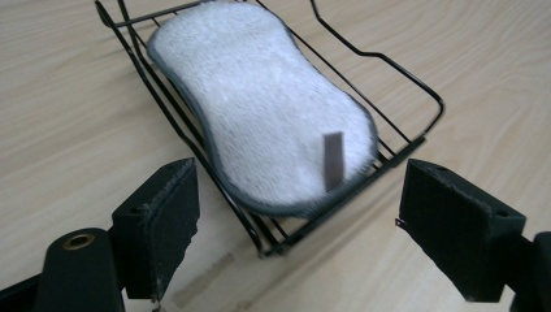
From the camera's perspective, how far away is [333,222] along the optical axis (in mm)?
184

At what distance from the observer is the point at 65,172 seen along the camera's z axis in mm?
176

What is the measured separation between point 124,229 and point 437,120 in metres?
0.251

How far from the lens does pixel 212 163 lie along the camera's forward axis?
5.81 inches

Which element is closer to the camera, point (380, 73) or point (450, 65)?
point (380, 73)

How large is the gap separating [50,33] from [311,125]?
23.8 centimetres

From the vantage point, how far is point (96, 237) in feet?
0.206

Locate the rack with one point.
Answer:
(416, 139)

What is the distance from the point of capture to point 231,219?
0.579ft

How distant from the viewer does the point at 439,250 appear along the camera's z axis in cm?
8.0

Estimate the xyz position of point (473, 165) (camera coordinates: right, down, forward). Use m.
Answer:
(0.161, 0.008, 0.225)

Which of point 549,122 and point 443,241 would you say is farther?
point 549,122

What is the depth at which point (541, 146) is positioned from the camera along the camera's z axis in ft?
0.808

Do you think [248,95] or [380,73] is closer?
[248,95]

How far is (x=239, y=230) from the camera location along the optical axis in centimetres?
17.4

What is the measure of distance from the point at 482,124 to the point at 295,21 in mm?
201

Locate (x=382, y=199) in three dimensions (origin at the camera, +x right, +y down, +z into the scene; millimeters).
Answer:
(77, 31, 198)

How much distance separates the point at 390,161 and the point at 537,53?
300mm
